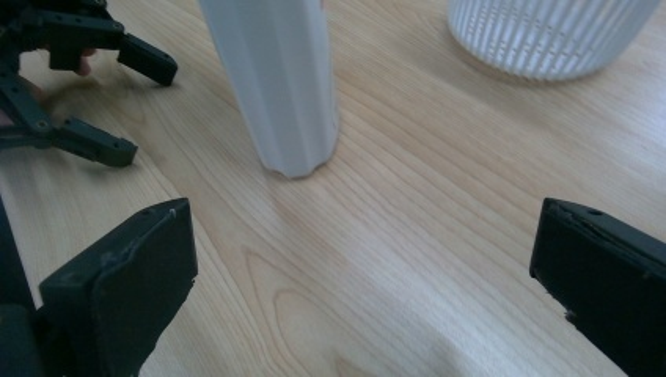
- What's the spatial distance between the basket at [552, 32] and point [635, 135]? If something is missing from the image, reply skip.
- In the real scene, the basket at [552, 32] and point [635, 135] are separated by 7.8 cm, point to point.
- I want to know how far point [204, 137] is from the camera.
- In camera coordinates, point [204, 137] has a depth of 23.6 cm.
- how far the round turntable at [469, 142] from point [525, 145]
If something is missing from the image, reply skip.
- skip
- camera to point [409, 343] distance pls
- Point [409, 343] is at a depth of 14.9 cm.
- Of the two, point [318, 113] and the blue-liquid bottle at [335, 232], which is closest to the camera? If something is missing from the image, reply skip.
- skip
